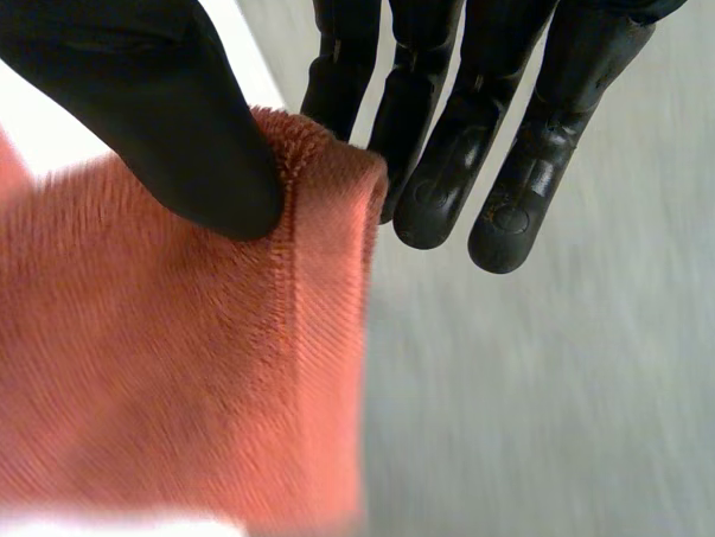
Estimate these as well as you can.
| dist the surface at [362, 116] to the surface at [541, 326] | 372 mm |
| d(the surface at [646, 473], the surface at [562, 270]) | 339 mm |
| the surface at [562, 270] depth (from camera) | 610 mm |
